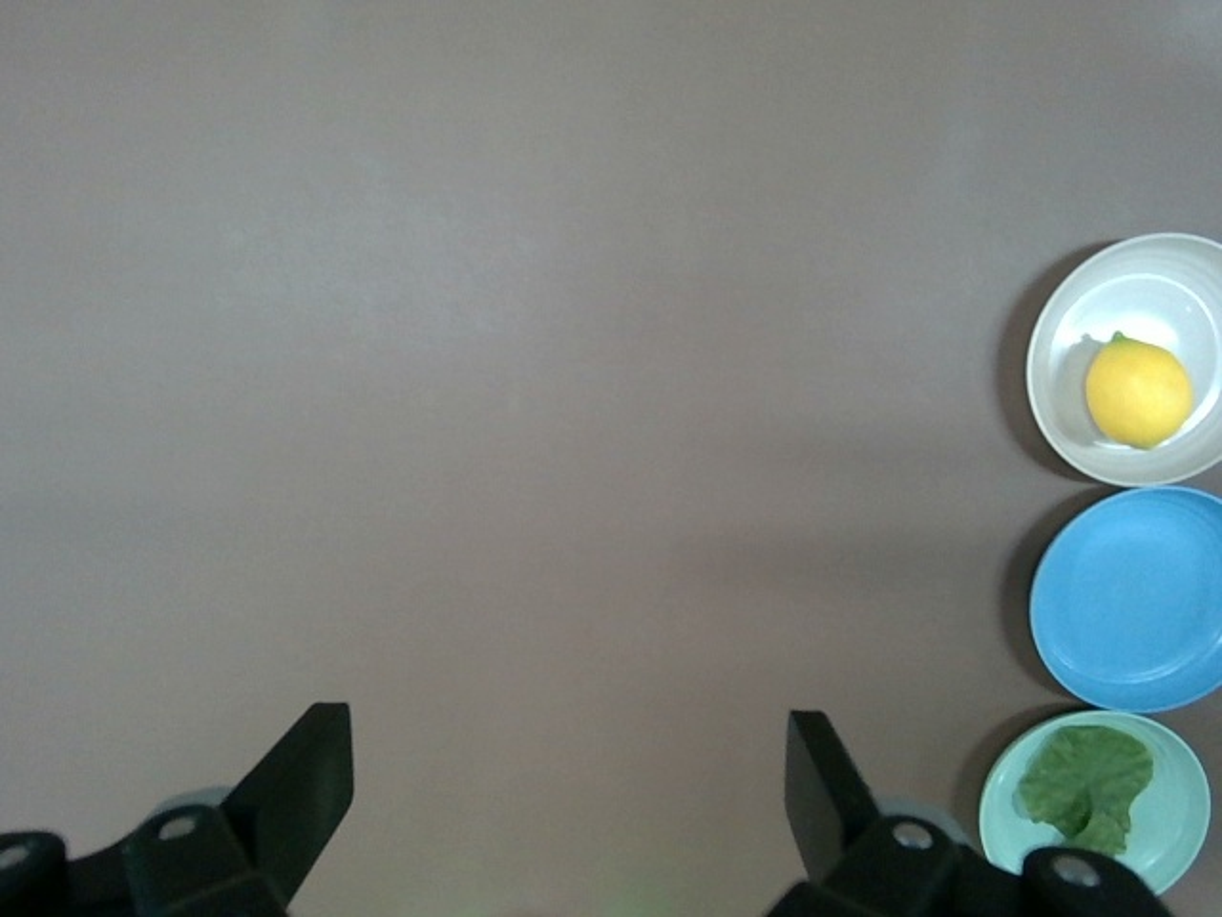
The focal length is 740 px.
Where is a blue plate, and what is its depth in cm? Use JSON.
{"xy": [1131, 598], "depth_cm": 63.1}
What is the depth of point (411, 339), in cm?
61.4
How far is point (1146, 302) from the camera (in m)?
0.59
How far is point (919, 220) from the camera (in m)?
0.59
